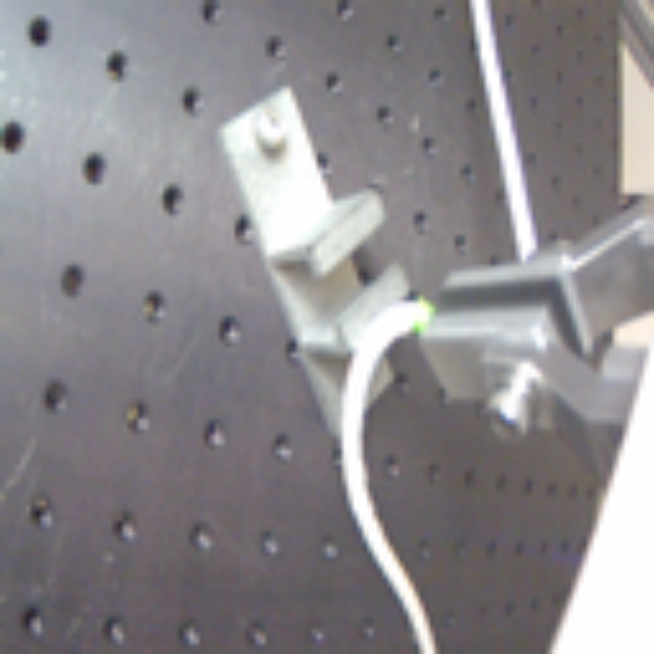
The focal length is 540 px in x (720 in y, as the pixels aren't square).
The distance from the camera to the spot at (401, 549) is 20.4 cm.
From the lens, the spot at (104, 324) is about 13.9 cm away.
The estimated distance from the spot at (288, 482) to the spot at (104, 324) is 7.1 cm.
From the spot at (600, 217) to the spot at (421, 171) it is 16.1 cm.
